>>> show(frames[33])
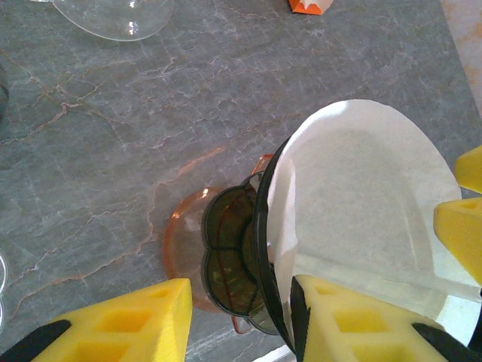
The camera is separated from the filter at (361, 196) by 0.142 metres.
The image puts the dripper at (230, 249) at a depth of 0.170 metres.
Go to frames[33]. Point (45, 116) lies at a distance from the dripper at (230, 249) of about 0.177 metres.
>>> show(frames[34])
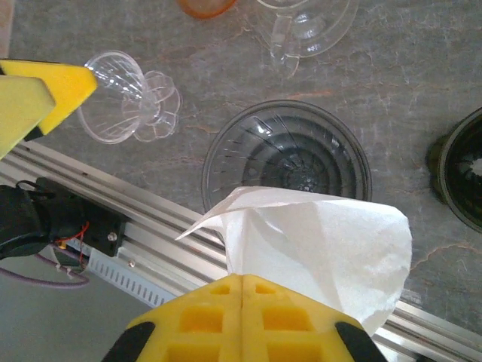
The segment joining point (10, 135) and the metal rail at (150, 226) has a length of 0.316 metres.
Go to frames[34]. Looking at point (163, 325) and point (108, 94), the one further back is point (108, 94).
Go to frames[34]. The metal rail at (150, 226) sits 0.431 metres from the camera.
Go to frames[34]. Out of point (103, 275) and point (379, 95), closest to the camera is point (379, 95).
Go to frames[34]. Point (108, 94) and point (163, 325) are 0.383 metres apart.
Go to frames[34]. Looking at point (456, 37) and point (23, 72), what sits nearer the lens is point (23, 72).
